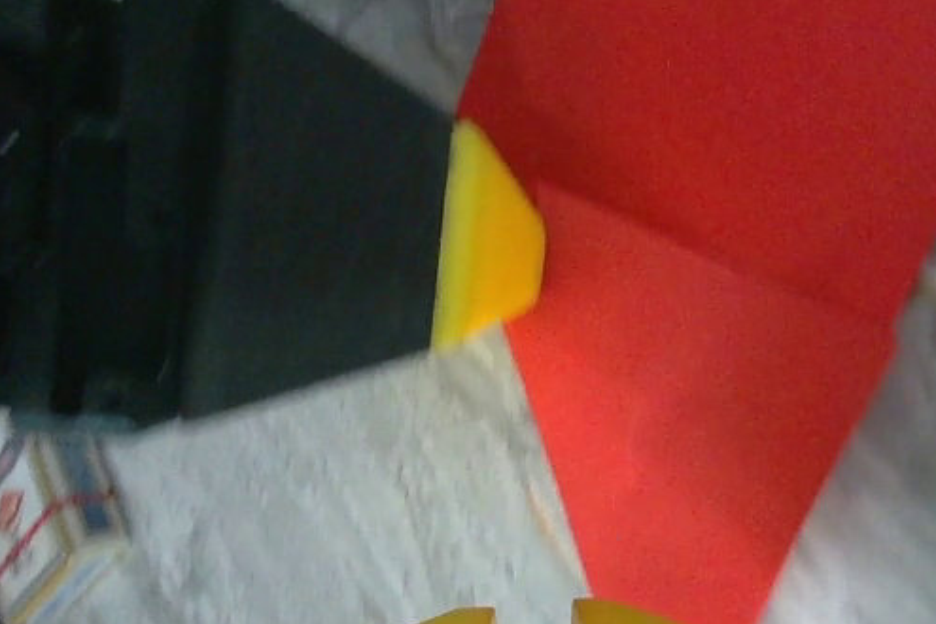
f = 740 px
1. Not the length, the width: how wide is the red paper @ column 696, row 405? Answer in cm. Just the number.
6.2
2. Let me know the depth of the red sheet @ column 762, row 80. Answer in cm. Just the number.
12.7
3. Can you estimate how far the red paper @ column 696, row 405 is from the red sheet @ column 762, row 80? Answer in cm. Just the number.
5.8
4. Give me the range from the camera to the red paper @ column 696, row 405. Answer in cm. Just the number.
13.5
